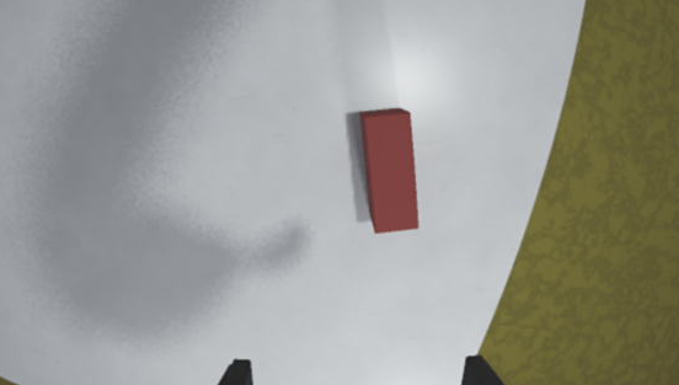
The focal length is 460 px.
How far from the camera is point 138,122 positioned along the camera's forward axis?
0.390 meters

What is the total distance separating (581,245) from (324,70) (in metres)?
1.387

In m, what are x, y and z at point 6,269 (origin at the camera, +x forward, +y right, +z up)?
(0.426, -0.386, -0.091)

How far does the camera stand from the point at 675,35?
1.251m

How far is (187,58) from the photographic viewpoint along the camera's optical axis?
37.8cm

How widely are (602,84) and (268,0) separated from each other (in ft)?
4.343

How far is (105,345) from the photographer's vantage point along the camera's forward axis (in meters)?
0.450

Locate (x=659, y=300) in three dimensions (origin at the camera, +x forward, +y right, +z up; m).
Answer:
(1.510, 1.313, -0.443)

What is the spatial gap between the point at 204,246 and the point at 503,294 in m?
1.292

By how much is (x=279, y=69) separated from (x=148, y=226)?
19.7cm

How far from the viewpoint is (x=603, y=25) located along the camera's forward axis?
1248 mm

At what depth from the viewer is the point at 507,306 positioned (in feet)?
4.865

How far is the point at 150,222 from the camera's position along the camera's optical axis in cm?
41.5

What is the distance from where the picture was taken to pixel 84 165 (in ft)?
1.309
